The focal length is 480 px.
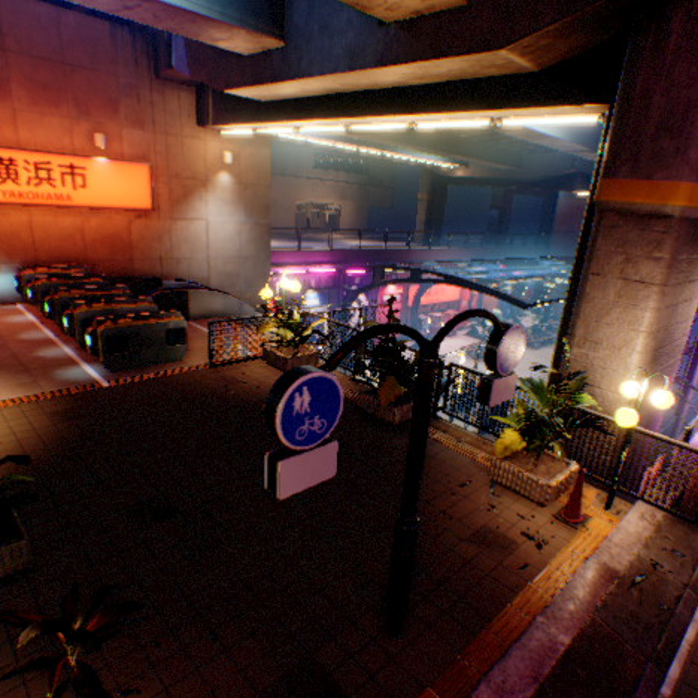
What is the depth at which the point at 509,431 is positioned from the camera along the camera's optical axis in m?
7.60

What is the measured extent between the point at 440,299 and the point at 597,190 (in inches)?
1235

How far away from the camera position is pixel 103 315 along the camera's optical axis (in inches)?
496

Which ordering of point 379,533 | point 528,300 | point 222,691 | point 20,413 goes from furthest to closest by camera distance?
point 528,300 → point 20,413 → point 379,533 → point 222,691

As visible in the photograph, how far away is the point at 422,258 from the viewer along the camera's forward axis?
3650 centimetres

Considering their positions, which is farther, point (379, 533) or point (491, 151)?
point (491, 151)

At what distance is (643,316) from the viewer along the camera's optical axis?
7.59 meters

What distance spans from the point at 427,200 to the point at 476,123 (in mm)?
40080

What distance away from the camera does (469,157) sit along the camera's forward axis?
35.8m

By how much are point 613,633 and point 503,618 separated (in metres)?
1.24

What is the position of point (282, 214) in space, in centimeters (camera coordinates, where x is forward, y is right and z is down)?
(5147, -677, -1406)

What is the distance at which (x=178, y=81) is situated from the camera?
17.9 meters

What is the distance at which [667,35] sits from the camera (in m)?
6.77

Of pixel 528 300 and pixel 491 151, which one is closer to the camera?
pixel 491 151

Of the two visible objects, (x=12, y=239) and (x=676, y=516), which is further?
(x=12, y=239)

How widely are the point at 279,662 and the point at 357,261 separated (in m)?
28.9

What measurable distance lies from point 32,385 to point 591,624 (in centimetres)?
1099

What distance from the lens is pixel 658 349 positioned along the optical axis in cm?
808

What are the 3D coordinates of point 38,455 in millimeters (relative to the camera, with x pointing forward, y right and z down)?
(7876, -4900, 1714)

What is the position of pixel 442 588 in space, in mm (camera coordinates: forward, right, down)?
(5519, 1127, 2871)

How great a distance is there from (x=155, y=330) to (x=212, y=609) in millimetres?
8013

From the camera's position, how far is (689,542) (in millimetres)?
6615

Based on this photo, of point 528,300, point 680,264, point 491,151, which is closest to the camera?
point 680,264
